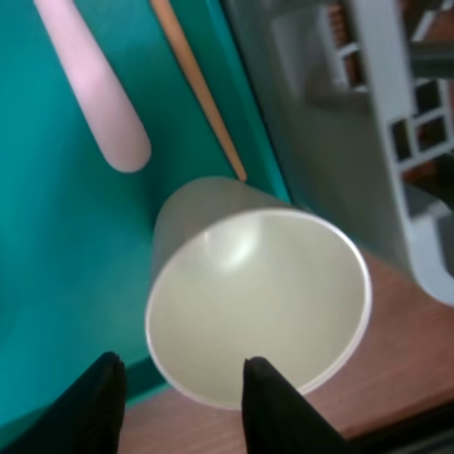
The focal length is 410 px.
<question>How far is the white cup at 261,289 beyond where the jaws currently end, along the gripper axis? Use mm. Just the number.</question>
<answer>85</answer>
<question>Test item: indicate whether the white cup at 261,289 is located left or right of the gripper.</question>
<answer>right</answer>
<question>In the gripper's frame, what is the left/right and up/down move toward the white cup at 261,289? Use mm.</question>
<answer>right 36 and down 35</answer>
